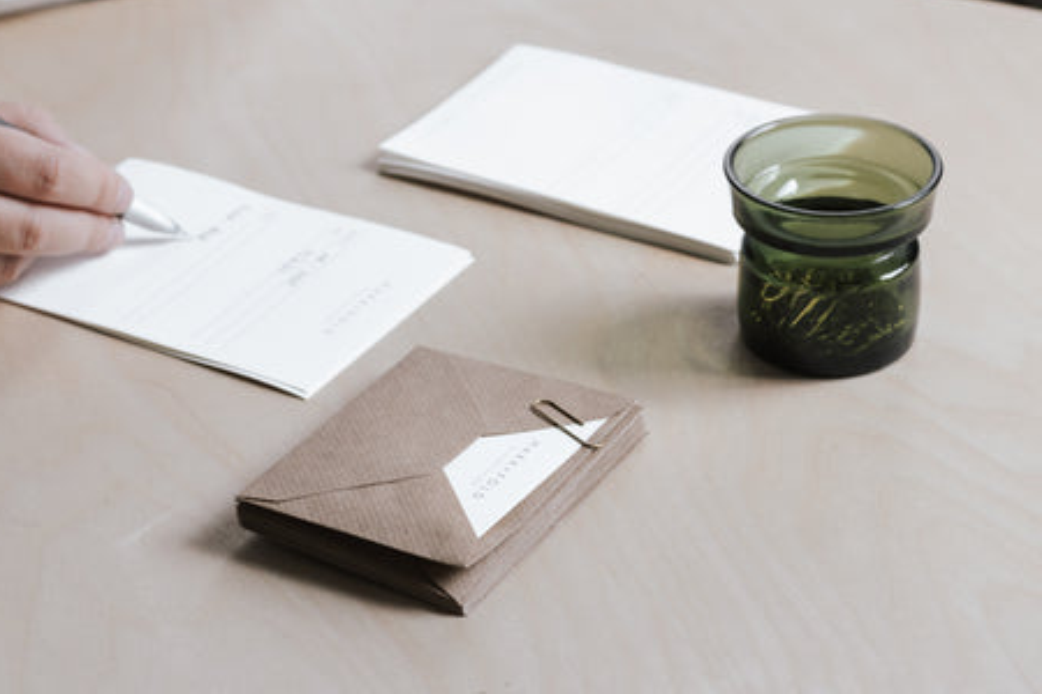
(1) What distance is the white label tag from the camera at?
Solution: The depth is 69.5cm.
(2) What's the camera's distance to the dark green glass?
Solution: The depth is 71.3cm.
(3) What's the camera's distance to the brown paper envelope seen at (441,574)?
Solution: That's 66.7cm.
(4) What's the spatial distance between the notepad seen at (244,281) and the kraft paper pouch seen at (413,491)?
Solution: Estimated: 14.7cm.
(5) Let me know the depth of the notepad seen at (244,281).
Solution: The notepad seen at (244,281) sits about 81.4cm away.
